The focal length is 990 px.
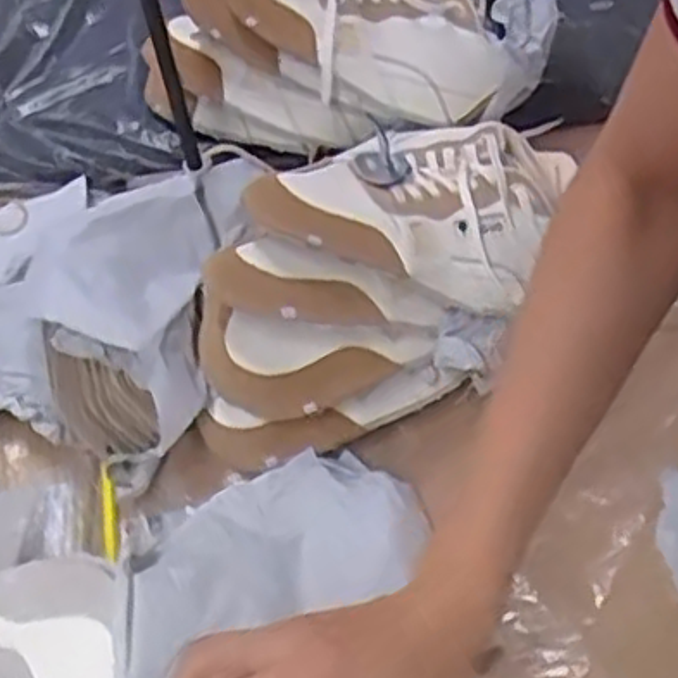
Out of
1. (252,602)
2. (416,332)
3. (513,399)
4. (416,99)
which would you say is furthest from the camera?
(416,99)

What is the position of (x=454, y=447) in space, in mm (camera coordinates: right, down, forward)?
(73, 69, 633)

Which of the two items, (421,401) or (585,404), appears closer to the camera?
(585,404)

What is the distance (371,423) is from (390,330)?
60mm

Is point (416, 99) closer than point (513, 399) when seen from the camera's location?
No

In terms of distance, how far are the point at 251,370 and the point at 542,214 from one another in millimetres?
203

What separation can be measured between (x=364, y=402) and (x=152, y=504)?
14.4 centimetres

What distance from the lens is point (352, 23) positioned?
2.247 ft

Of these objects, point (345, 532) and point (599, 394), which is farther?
point (345, 532)

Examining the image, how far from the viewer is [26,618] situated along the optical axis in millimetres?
540

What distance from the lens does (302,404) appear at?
584mm

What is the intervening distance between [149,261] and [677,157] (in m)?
0.353

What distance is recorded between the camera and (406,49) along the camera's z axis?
2.247ft

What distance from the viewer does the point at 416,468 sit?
0.629 metres

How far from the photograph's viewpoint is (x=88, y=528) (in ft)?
1.990

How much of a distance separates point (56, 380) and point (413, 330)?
22.3 cm

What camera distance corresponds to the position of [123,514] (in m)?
0.602

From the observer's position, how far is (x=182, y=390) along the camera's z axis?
23.57 inches

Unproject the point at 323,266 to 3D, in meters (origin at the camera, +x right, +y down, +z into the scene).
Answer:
(-0.009, -0.041, 0.567)

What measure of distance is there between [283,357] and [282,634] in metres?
0.213

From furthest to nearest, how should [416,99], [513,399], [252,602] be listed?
1. [416,99]
2. [252,602]
3. [513,399]

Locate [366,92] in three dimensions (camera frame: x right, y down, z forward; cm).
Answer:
(1.9, -17.2, 68.6)

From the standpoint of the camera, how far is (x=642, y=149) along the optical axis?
1.391 feet
